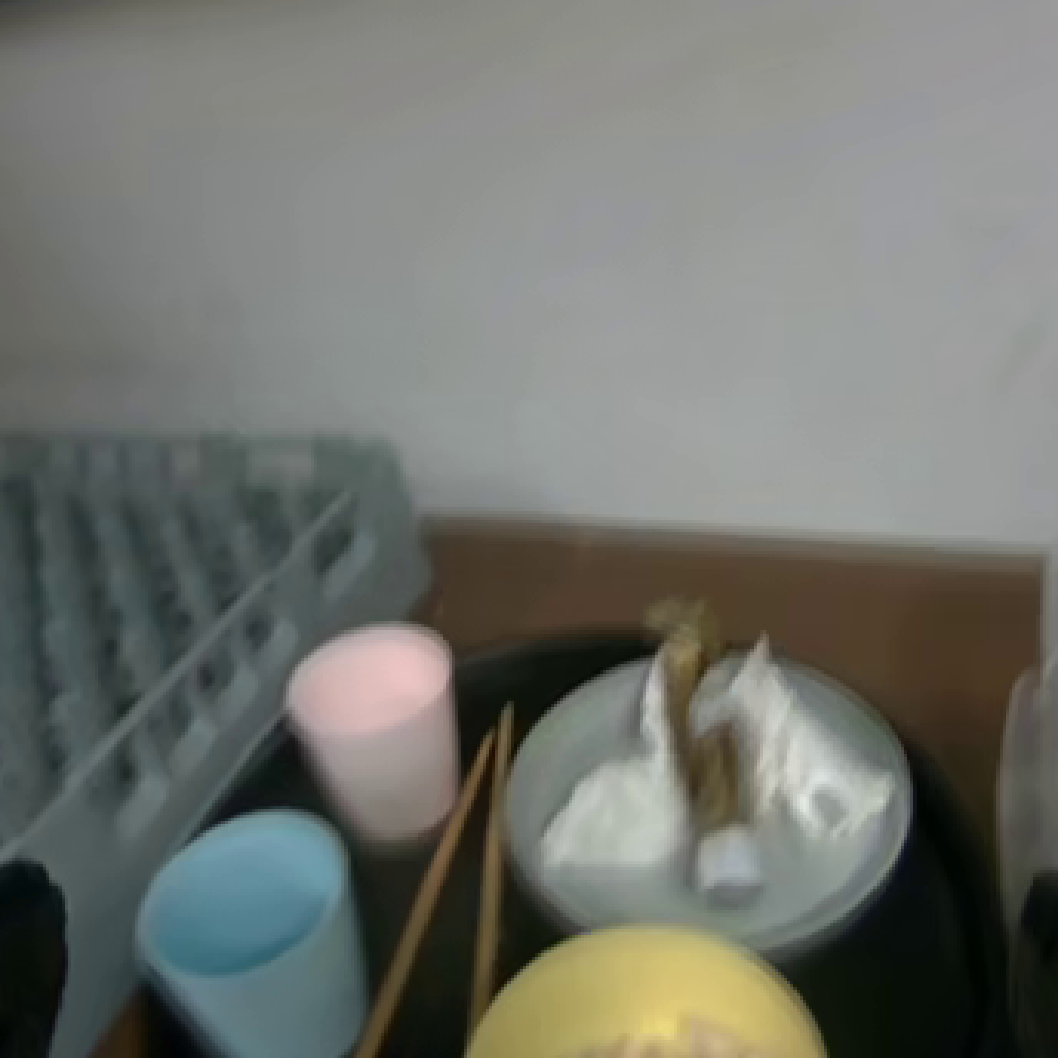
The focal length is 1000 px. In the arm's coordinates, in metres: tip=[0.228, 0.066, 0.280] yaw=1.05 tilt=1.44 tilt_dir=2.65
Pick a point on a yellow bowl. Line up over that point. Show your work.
Yellow bowl: pixel (635, 979)
Where the gripper would land: below the image
Offset right in the image ~ -0.001 m
Offset up in the image ~ 0.171 m
Image right, in the arm's axes = (cos(yaw), sin(yaw)) = (cos(1.05), sin(1.05)) = (0.498, 0.867)
Image up, in the arm's axes = (-sin(yaw), cos(yaw)) = (-0.867, 0.498)
Move = offset right * image right + offset up * image up = -0.001 * (0.498, 0.867) + 0.171 * (-0.867, 0.498) = (-0.149, 0.084) m
New position = tip + move = (0.228, 0.066) + (-0.149, 0.084) = (0.079, 0.150) m
Distance to move = sqrt((-0.149)**2 + 0.084**2) = 0.171 m
Already lined up (within 0.02 m)? 0.171 >= 0.02, so no
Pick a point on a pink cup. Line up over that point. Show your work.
Pink cup: pixel (373, 678)
Where the gripper would land: below the image
Offset right in the image ~ -0.117 m
Offset up in the image ~ 0.324 m
Image right, in the arm's axes = (cos(yaw), sin(yaw)) = (cos(1.05), sin(1.05)) = (0.498, 0.867)
Image up, in the arm's axes = (-sin(yaw), cos(yaw)) = (-0.867, 0.498)
Move = offset right * image right + offset up * image up = -0.117 * (0.498, 0.867) + 0.324 * (-0.867, 0.498) = (-0.339, 0.060) m
New position = tip + move = (0.228, 0.066) + (-0.339, 0.060) = (-0.111, 0.126) m
Distance to move = sqrt((-0.339)**2 + 0.060**2) = 0.344 m
Already lined up (within 0.02 m)? 0.344 >= 0.02, so no
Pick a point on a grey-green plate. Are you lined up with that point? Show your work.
Grey-green plate: pixel (825, 875)
Where the gripper would land: below the image
Offset right in the image ~ 0.085 m
Offset up in the image ~ 0.233 m
Image right, in the arm's axes = (cos(yaw), sin(yaw)) = (cos(1.05), sin(1.05)) = (0.498, 0.867)
Image up, in the arm's axes = (-sin(yaw), cos(yaw)) = (-0.867, 0.498)
Move = offset right * image right + offset up * image up = 0.085 * (0.498, 0.867) + 0.233 * (-0.867, 0.498) = (-0.160, 0.190) m
New position = tip + move = (0.228, 0.066) + (-0.160, 0.190) = (0.068, 0.256) m
Distance to move = sqrt((-0.160)**2 + 0.190**2) = 0.248 m
Lined up (within 0.02 m)? 0.248 >= 0.02, so no
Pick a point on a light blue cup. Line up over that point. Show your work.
Light blue cup: pixel (250, 994)
Where the gripper would land: below the image
Offset right in the image ~ -0.132 m
Offset up in the image ~ 0.147 m
Image right, in the arm's axes = (cos(yaw), sin(yaw)) = (cos(1.05), sin(1.05)) = (0.498, 0.867)
Image up, in the arm's axes = (-sin(yaw), cos(yaw)) = (-0.867, 0.498)
Move = offset right * image right + offset up * image up = -0.132 * (0.498, 0.867) + 0.147 * (-0.867, 0.498) = (-0.193, -0.041) m
New position = tip + move = (0.228, 0.066) + (-0.193, -0.041) = (0.035, 0.025) m
Distance to move = sqrt((-0.193)**2 + (-0.041)**2) = 0.197 m
Already lined up (within 0.02 m)? 0.197 >= 0.02, so no
